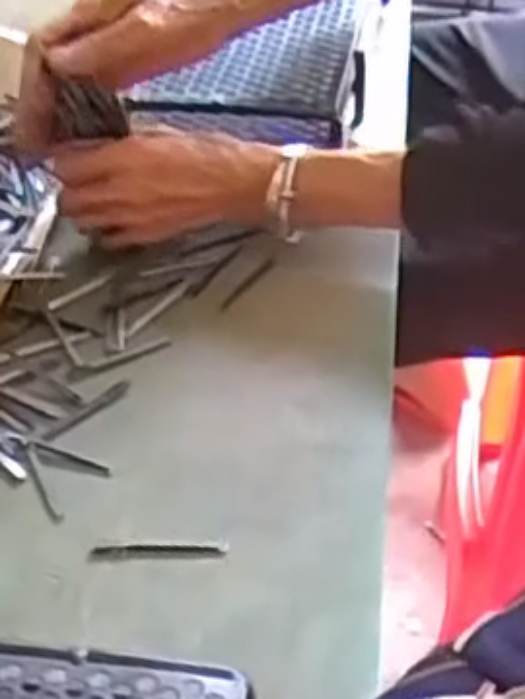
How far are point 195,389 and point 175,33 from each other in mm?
221

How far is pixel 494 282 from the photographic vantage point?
0.858m

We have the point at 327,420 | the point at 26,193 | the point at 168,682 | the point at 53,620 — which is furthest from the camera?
the point at 26,193

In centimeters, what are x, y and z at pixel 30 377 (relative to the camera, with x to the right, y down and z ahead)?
(-13.7, 1.7, 69.8)

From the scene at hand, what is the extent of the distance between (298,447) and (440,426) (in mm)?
986

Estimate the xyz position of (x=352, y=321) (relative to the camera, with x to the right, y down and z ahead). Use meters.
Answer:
(0.055, -0.017, 0.739)

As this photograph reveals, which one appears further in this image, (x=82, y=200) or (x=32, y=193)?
(x=32, y=193)

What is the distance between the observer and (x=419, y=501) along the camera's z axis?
1480 millimetres

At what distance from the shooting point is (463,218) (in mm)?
799

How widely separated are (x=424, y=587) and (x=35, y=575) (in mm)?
845

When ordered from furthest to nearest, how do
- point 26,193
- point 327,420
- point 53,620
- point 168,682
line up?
1. point 26,193
2. point 327,420
3. point 53,620
4. point 168,682

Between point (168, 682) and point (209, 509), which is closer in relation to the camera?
point (168, 682)

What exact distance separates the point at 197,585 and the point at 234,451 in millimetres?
85

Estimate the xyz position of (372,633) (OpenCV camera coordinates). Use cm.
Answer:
(5.1, 13.2, 55.6)

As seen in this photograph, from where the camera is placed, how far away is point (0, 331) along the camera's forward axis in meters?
0.731

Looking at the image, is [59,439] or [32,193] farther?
[32,193]

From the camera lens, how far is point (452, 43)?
3.978 feet

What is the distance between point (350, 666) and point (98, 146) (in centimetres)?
36.2

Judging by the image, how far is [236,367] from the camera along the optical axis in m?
0.696

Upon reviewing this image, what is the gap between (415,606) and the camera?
134.1 cm

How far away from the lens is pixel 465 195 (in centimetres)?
78.0

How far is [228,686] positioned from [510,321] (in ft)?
1.672

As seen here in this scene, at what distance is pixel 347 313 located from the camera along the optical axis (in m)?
0.746
